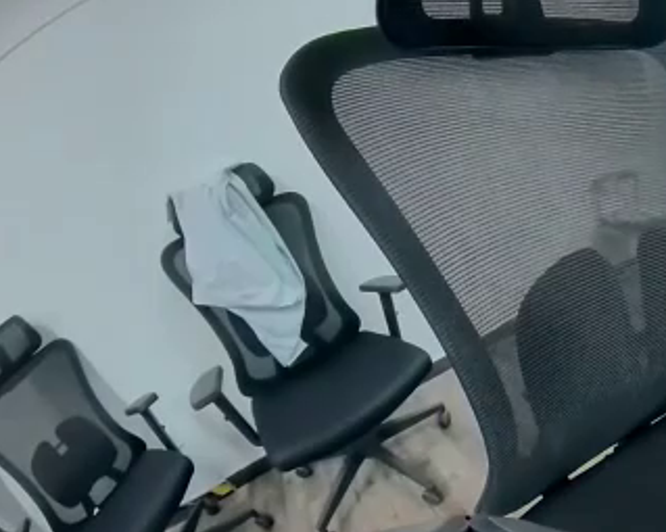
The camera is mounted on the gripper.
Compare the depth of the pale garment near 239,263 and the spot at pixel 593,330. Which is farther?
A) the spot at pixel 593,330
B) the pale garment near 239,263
B) the pale garment near 239,263
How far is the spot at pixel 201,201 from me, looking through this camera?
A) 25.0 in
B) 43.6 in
B) 43.6 in
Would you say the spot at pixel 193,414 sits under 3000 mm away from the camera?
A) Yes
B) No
A) Yes
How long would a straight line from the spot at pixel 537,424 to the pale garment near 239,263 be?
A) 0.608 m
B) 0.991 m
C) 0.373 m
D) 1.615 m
B) 0.991 m
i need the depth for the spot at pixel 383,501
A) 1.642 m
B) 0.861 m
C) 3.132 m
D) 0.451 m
B) 0.861 m
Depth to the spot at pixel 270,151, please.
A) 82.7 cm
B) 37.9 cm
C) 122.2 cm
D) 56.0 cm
C) 122.2 cm
